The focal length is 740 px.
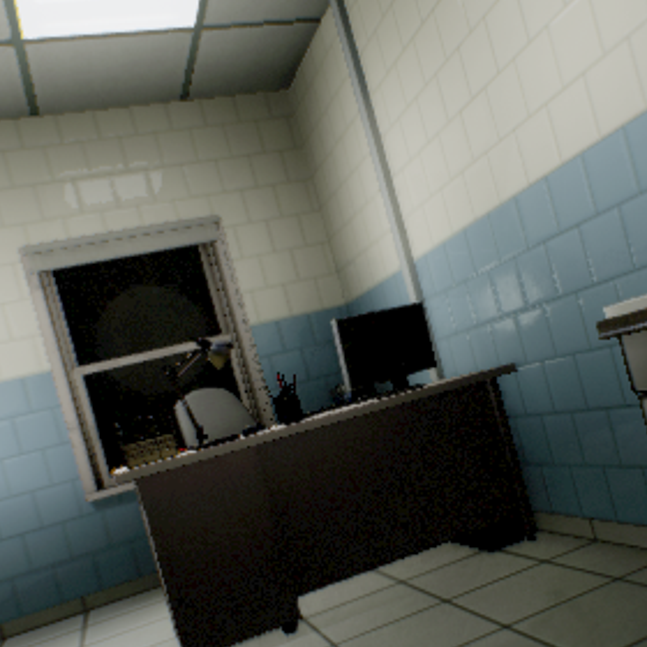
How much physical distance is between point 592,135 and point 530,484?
70.0 inches

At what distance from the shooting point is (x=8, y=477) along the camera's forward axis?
4.91 m

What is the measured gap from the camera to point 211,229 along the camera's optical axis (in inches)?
217

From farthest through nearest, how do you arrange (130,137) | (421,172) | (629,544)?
(130,137), (421,172), (629,544)

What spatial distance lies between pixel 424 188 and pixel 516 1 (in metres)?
1.23

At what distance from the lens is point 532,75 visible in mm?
3021

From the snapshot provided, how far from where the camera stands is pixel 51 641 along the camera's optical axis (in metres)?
4.28

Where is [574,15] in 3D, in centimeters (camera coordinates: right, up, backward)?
(92, 111, -273)

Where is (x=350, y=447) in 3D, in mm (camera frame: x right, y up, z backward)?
(131, -573, -3341)

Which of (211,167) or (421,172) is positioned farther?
(211,167)

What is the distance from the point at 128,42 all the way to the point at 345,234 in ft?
5.94

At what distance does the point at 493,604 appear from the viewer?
9.01ft

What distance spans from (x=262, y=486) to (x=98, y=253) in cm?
271

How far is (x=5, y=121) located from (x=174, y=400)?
217 centimetres

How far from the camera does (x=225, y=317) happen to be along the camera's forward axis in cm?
563

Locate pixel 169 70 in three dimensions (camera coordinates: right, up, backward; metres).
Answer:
(-0.98, 1.63, -5.13)

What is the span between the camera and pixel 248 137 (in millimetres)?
5752

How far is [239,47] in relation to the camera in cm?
505

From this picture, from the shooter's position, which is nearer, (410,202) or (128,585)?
(410,202)

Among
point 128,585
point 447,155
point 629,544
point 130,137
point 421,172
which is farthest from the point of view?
point 130,137

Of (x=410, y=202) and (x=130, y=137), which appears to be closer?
(x=410, y=202)

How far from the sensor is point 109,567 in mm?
4960

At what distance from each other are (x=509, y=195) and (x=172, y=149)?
302 cm
